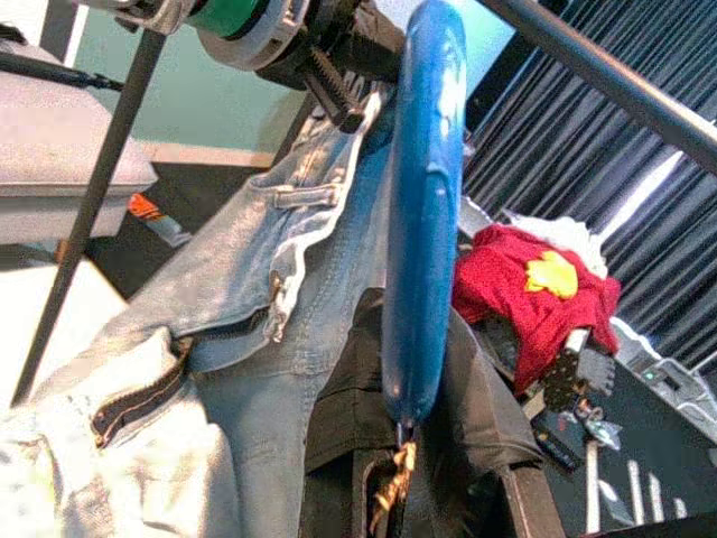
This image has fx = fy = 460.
The surface at (x=548, y=297) and the surface at (x=552, y=300): distance, in metres? Tell me briefly. -> Estimated: 0.016 m.
what is distance between the surface at (x=490, y=471) and the surface at (x=80, y=101)
(in metres) Tell me briefly. -> roughly 1.203 m
What's the distance to the surface at (x=450, y=393) from the camera position, in metres? Tell me briefly. -> Depth: 0.072 m.
